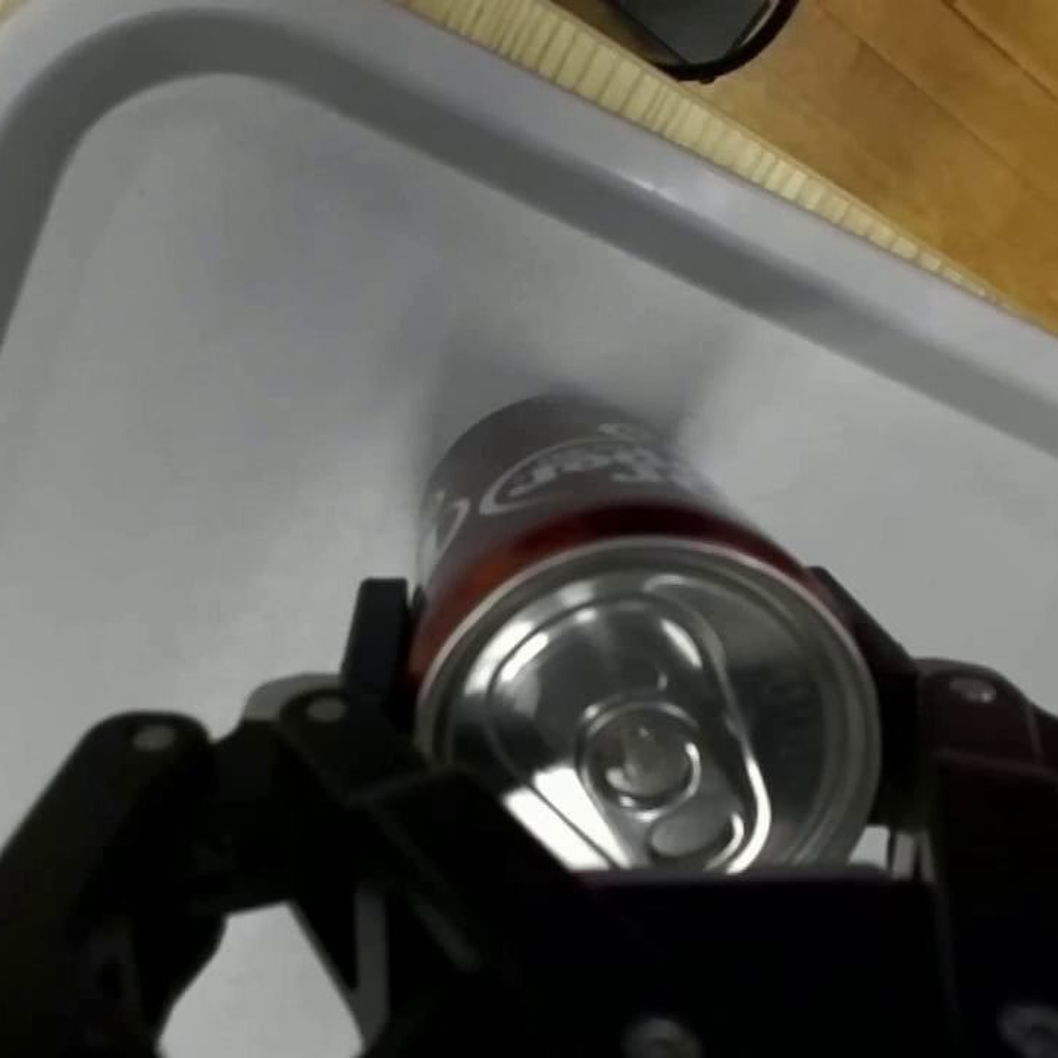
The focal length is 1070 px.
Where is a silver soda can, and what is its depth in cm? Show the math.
Pixel: (642, 673)
Opposite edges: (416, 629), (851, 638)
Apparent span = sqrt((851 - 416)^2 + (638 - 629)^2) = 435 px
Physical span ≈ 5.5 cm
Depth = focal length * physical span / apparent span = 1070 * 5.5 / 435 = 13.5 cm
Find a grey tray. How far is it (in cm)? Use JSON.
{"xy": [284, 232], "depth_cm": 21.5}
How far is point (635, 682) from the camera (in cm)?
13.7
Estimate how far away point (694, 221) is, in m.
0.20
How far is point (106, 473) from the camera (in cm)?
23.0
